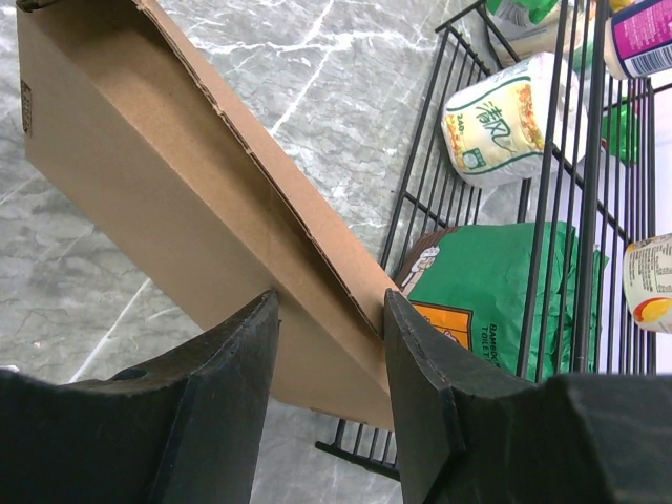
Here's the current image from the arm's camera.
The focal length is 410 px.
Query: After a horizontal flip of this photo, the gripper would be on which side of the green packet at (463, 277): left or right?
Result: right
Query: Would tapping the green packet at (463, 277) from the left move it closer to the middle of the image?
Result: no
